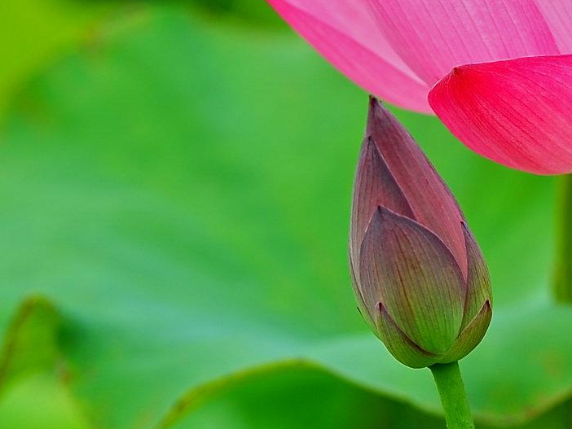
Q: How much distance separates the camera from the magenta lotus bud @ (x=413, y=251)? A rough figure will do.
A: Roughly 59 cm.
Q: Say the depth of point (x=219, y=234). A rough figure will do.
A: Roughly 93 cm.
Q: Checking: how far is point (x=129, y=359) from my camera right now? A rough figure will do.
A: Roughly 80 cm.
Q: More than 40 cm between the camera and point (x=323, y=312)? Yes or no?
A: Yes.
